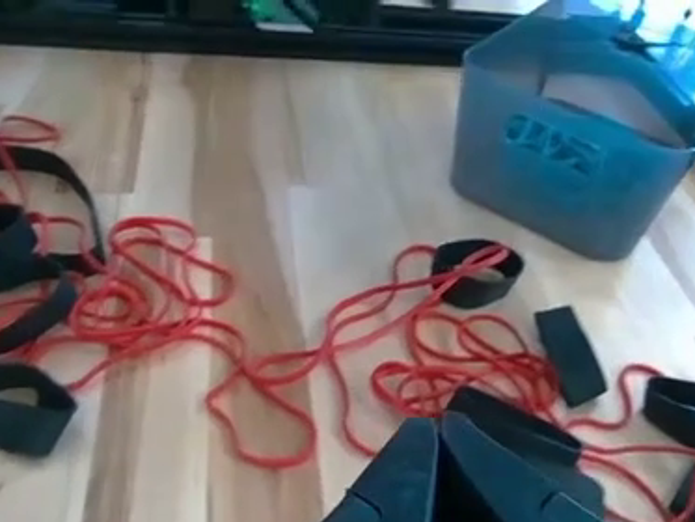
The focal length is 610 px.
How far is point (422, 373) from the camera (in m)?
0.278
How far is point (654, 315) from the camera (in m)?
0.334
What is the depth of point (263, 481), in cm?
23.7
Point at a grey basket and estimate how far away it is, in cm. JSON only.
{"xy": [561, 150], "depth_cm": 32.8}
